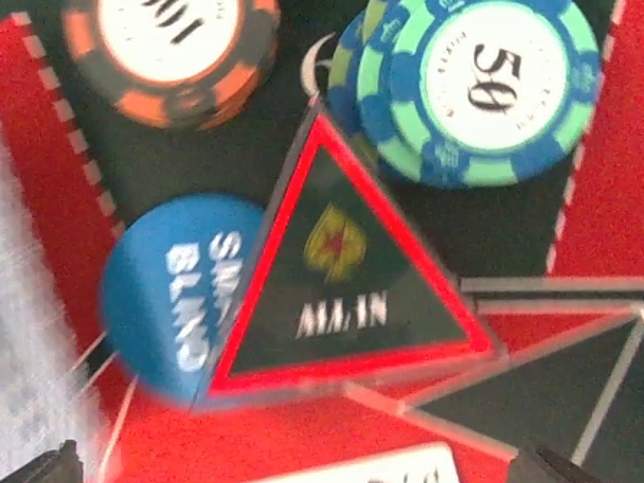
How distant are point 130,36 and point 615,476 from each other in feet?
0.47

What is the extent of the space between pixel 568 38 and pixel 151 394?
115mm

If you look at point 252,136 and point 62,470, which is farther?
point 252,136

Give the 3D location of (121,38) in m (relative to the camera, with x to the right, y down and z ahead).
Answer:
(-0.038, -0.039, 0.108)

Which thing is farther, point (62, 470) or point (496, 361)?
point (496, 361)

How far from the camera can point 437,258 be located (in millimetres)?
117

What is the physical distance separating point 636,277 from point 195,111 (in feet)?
0.33

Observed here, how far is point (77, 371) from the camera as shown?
0.13m

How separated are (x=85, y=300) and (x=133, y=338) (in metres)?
0.01

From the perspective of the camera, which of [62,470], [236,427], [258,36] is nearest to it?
[62,470]

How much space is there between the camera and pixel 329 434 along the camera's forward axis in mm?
130

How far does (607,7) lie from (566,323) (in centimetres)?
6.8

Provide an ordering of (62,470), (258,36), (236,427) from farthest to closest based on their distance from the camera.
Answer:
(236,427) > (258,36) > (62,470)

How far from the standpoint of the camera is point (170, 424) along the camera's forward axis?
0.13m

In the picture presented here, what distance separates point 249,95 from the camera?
4.74 inches

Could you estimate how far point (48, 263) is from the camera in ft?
0.42

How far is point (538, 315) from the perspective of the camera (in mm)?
130

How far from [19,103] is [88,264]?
0.04 meters

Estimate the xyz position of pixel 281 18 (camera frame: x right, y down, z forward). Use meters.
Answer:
(-0.009, -0.048, 0.125)

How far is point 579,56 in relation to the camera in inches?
4.44

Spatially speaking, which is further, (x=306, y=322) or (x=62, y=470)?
(x=306, y=322)

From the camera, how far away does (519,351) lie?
13.0 cm

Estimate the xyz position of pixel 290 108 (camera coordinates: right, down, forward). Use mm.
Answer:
(-7, -29, 126)
